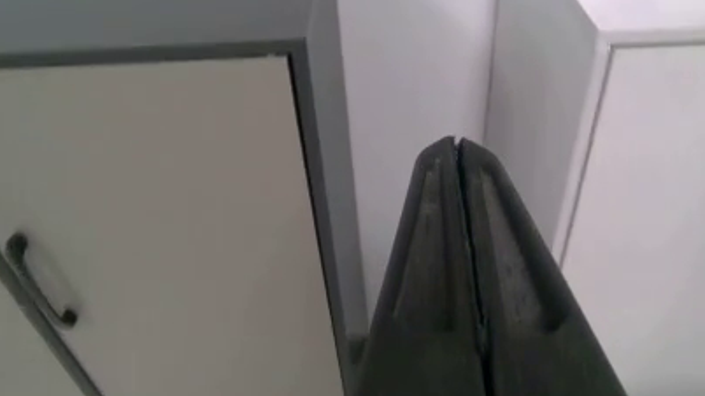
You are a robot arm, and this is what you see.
Estimate how far from the lens the white cabinet near 693,160 is. Give it in millimeters.
Somewhere near 457 millimeters.
Estimate how far from the lens the point at 13,353 is. Give it in millimeters.
Somewhere near 613 millimeters.
Estimate how far from the lens the point at 69,176 is. Give it in millimeters.
Somewhere near 460 millimeters.
Estimate how far from the lens the point at 605,4 is. Give it in millimeters.
Somewhere near 411 millimeters.
Estimate how far from the lens the point at 321,246 is. Give it in millimeters.
Somewhere near 507 millimeters.
Estimate how far from the lens the point at 306,297 is. Give it in millimeters.
Somewhere near 552 millimeters.
